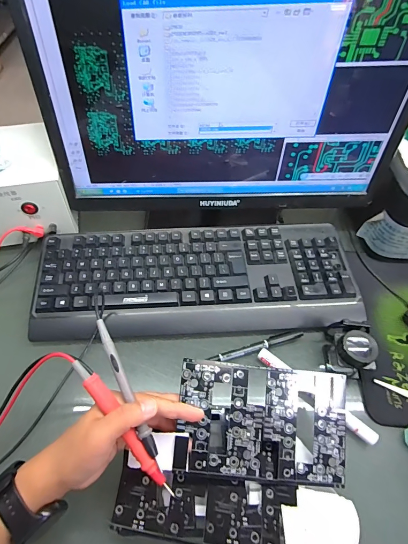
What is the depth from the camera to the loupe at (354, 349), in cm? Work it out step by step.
Edge pixels: (350, 321), (350, 377)
Real size across the line of sight ≈ 6.6 cm
Apparent size = 377 - 321 = 56 px
Focal length ≈ 320 px
Distance = focal length * real size / apparent size = 320 * 6.6 / 56 = 37.7 cm
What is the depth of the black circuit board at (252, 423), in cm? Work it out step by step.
Edge pixels: (178, 422), (345, 439)
Real size across the line of sight ≈ 16.3 cm
Apparent size = sqrt((345 - 178)^2 + (439 - 422)^2) = 168 px
Distance = focal length * real size / apparent size = 320 * 16.3 / 168 = 31.0 cm
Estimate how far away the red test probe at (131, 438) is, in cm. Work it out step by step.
Edge pixels: (76, 359), (174, 496)
Real size across the line of sight ≈ 14.7 cm
Apparent size = sqrt((174 - 76)^2 + (496 - 359)^2) = 168 px
Distance = focal length * real size / apparent size = 320 * 14.7 / 168 = 28.0 cm
